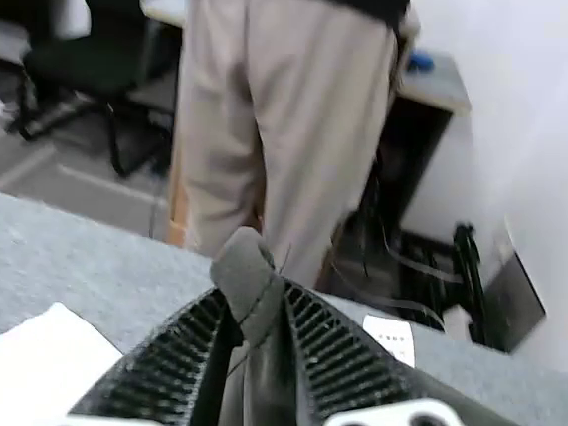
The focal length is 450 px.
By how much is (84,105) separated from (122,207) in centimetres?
70.9

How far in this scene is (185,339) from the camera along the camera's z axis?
0.329 ft

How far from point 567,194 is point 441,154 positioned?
0.43 m

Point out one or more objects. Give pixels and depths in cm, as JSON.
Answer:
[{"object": "shirt", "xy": [250, 273], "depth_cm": 12.0}]

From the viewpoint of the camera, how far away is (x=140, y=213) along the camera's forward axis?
172.3 cm

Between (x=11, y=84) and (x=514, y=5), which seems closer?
(x=514, y=5)

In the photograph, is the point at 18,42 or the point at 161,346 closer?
the point at 161,346

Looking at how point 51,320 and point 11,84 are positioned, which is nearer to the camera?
point 51,320

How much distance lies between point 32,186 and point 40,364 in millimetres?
1462

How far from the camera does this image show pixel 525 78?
117.8 centimetres

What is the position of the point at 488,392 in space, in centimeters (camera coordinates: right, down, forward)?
(24.9, 21.8, 55.8)

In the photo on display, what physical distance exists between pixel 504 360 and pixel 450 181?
0.90m

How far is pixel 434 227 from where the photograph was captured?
60.02 inches

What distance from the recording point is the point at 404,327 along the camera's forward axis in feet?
1.97

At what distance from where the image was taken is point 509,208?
4.202ft

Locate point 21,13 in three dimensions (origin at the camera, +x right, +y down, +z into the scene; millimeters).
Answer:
(-1130, -858, 1930)

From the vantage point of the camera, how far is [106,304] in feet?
1.88

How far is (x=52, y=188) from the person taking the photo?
1.76m
